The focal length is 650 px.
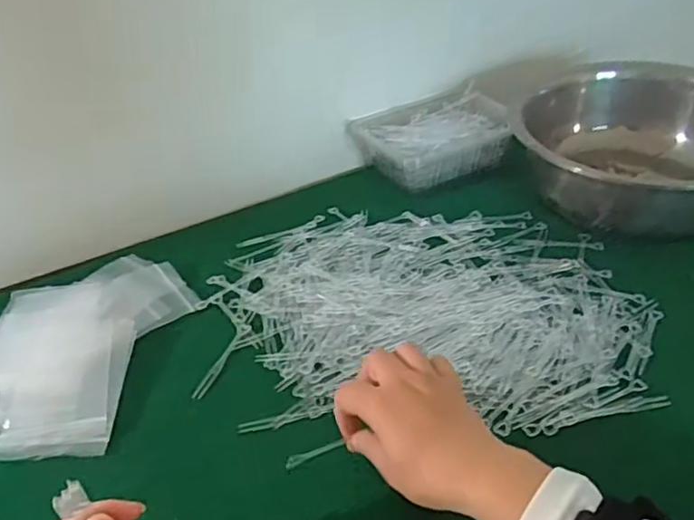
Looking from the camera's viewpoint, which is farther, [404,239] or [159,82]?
[159,82]

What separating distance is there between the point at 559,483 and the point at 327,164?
0.75m

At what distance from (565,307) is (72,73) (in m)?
0.76

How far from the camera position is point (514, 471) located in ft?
1.21

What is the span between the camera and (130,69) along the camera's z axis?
970mm

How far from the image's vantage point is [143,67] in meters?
0.97

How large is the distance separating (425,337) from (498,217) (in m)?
0.20

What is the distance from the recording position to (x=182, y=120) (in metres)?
1.01

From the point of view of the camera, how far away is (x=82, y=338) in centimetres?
54.7

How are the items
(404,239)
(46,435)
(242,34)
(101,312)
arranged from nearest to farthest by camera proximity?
1. (46,435)
2. (101,312)
3. (404,239)
4. (242,34)

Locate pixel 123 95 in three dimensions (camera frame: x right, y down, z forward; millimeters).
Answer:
(-331, -243, 974)

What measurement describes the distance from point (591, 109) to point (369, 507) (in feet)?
1.72

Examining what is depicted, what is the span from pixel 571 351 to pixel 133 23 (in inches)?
30.69

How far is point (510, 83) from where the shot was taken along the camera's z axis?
77.2 cm

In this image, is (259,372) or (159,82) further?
(159,82)

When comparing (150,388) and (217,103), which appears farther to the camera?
(217,103)

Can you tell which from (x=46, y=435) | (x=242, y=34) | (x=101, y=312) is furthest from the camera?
(x=242, y=34)

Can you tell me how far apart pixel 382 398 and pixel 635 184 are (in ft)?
1.19

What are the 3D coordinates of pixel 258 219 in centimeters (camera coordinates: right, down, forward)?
(-9.7, -4.4, 71.2)

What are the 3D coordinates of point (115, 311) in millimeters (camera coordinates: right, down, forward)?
(-206, 46, 576)

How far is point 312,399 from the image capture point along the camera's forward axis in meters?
0.50

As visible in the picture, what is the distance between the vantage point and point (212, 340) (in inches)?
21.85

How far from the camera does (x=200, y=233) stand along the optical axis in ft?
2.29
